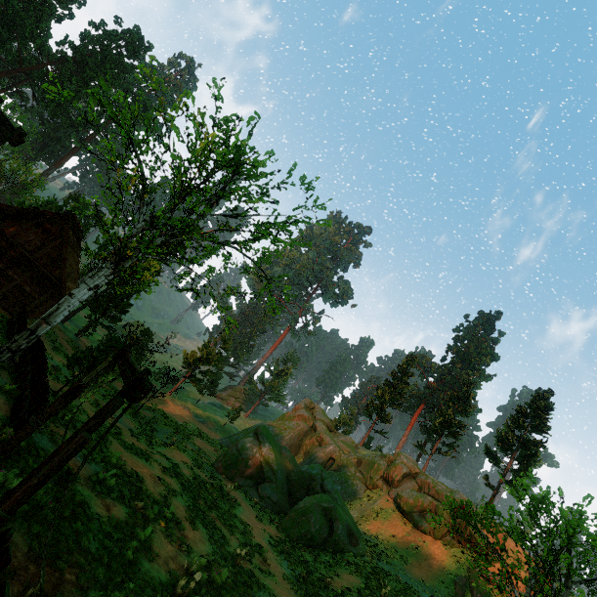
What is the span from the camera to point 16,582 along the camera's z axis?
17.2ft

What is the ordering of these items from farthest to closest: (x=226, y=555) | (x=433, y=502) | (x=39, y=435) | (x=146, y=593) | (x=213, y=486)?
(x=433, y=502), (x=213, y=486), (x=226, y=555), (x=39, y=435), (x=146, y=593)

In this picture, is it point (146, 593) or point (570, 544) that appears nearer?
point (146, 593)

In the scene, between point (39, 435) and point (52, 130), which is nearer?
point (39, 435)

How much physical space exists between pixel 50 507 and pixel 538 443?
42305 millimetres

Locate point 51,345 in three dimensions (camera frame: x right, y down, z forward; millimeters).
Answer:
(-19500, 3691, 24348)

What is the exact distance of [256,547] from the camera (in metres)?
16.5

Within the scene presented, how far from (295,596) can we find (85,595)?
12055 millimetres

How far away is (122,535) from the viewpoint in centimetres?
845

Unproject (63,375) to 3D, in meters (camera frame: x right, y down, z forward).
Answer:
(-15.64, 5.14, 20.59)

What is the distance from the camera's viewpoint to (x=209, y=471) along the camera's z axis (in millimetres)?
24101

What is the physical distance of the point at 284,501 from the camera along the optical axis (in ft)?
82.2

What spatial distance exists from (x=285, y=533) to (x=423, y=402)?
47179 mm

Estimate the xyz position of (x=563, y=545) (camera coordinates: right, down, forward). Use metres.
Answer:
(9.34, 8.73, 11.17)

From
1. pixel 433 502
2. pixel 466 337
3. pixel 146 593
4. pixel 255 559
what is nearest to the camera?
pixel 146 593

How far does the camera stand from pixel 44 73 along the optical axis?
50.4 meters

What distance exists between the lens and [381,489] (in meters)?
32.3

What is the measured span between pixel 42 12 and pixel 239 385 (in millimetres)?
75447

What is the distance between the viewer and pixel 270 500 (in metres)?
24.4

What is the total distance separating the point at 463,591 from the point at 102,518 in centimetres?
2654

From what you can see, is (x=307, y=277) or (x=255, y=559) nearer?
(x=255, y=559)

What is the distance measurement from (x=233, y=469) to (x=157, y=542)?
57.3 feet

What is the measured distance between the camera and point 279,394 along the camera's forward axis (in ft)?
215
